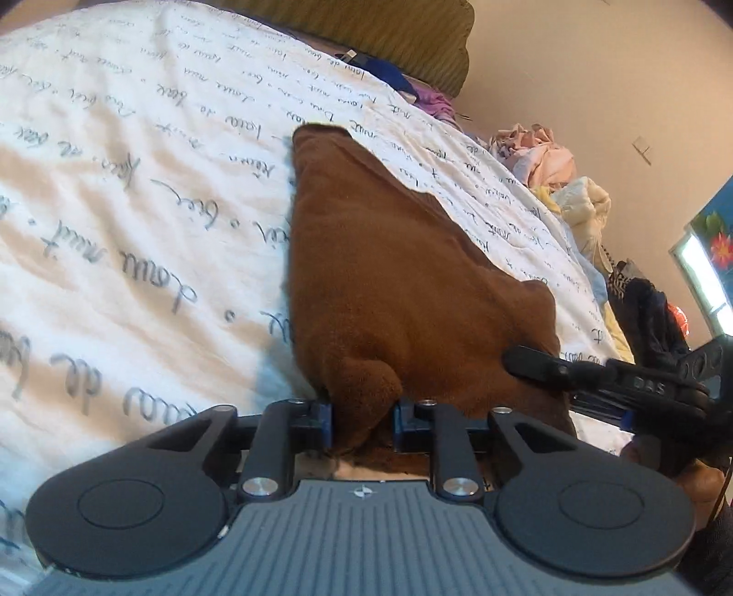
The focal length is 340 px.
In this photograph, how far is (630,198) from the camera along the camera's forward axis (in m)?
1.501

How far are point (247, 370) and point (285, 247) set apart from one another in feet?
0.280

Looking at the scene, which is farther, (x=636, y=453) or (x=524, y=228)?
(x=524, y=228)

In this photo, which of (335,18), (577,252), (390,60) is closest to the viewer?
(577,252)

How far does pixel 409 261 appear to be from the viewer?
20.1 cm

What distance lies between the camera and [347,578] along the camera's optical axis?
40 millimetres

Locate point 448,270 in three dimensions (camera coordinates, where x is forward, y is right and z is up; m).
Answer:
(0.213, 0.056, 0.026)

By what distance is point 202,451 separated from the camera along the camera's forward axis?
2.76 inches

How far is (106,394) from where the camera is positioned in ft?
0.314

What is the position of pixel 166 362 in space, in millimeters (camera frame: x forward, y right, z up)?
(118, -76, -20)

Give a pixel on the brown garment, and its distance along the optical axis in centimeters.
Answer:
[394,284], 18.0 centimeters

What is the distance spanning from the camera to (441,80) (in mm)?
1682

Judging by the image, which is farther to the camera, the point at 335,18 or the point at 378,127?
the point at 335,18

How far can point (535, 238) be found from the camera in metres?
0.527

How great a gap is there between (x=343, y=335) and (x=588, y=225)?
3.022 ft

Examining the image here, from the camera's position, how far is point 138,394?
0.103m

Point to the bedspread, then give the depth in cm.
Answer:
(138, 220), 14.7 cm

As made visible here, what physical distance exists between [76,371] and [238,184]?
0.159m

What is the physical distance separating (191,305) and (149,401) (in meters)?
0.051
